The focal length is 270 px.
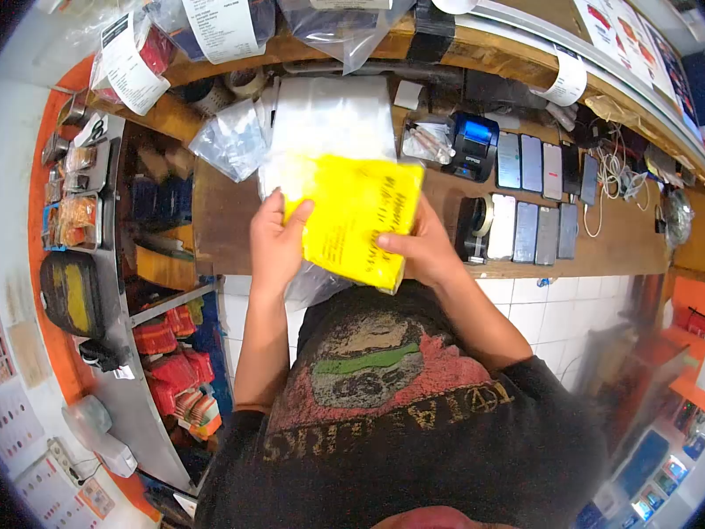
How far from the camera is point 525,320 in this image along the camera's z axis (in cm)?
152.3

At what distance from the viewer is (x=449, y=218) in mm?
621

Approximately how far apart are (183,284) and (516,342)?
1.475 meters

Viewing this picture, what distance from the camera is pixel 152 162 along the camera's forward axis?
1040 millimetres

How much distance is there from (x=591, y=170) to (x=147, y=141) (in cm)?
189.9

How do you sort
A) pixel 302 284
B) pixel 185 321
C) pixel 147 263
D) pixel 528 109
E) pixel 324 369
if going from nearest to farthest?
1. pixel 324 369
2. pixel 302 284
3. pixel 528 109
4. pixel 147 263
5. pixel 185 321

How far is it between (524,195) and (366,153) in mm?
434

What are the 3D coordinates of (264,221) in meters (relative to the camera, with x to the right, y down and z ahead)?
(-0.104, -0.050, 0.305)

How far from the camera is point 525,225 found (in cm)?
61.2

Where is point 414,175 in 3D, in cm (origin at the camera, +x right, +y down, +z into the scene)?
(6.7, -9.7, 28.0)

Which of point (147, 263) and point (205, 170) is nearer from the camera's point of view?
point (205, 170)

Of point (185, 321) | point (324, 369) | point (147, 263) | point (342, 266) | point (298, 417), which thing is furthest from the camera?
point (185, 321)

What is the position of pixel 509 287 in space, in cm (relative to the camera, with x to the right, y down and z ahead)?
(93.7, 14.1, 142.7)

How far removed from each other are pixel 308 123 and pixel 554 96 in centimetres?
51.1

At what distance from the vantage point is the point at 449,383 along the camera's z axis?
8.98 inches

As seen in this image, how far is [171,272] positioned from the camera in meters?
1.223

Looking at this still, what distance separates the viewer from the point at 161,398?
1041mm

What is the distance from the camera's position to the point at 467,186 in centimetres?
62.3

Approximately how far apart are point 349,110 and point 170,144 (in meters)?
1.075

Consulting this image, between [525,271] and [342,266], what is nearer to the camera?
[342,266]

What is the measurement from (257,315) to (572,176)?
0.877 m

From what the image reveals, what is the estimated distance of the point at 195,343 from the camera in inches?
56.37

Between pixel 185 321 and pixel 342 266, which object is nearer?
pixel 342 266
